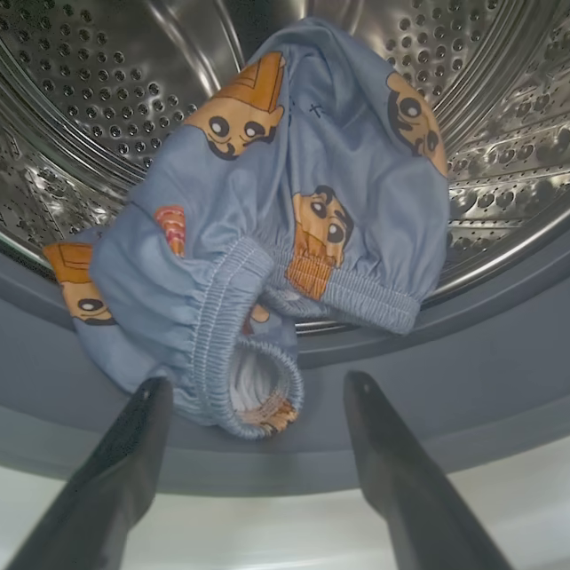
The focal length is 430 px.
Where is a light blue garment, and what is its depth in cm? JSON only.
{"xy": [345, 180], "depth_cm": 18.5}
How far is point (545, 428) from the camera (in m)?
0.14
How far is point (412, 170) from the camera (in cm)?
18.1
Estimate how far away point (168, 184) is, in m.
0.16
